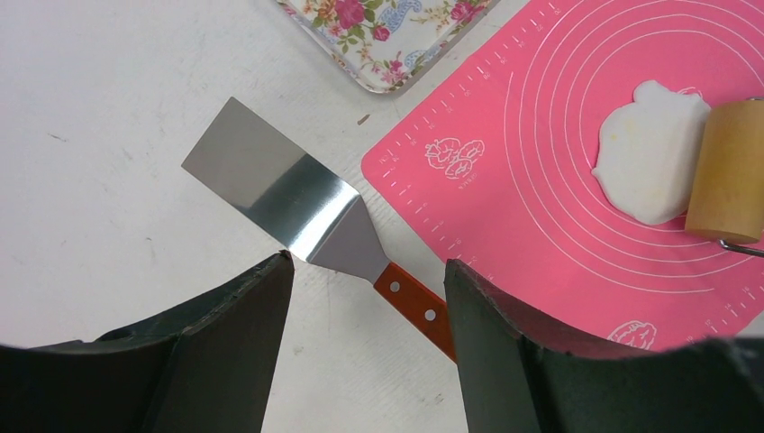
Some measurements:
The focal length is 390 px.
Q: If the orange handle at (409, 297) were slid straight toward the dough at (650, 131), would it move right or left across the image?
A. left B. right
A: B. right
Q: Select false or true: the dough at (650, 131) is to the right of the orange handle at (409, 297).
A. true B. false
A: A. true
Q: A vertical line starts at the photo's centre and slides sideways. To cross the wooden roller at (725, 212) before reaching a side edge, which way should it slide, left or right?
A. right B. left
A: A. right
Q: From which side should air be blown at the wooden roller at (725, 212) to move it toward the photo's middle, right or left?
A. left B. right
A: B. right
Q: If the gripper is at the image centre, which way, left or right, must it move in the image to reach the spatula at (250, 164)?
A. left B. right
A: A. left
